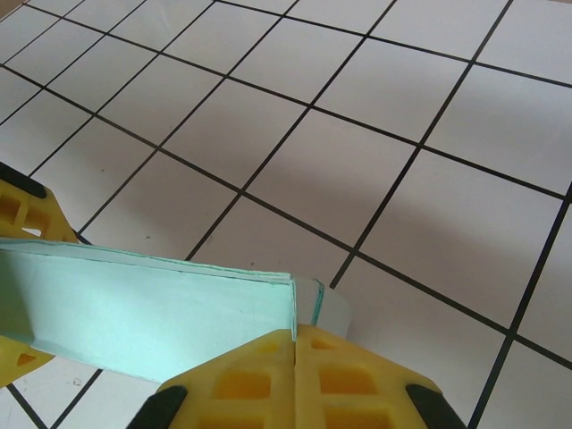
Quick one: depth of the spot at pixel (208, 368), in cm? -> about 7.0cm
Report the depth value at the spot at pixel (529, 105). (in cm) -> about 26.6cm
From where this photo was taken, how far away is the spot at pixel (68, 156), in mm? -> about 336mm
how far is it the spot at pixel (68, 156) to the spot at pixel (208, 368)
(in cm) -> about 34.1cm
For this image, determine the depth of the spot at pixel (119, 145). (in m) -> about 0.330m
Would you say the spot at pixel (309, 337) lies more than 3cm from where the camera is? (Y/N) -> Y
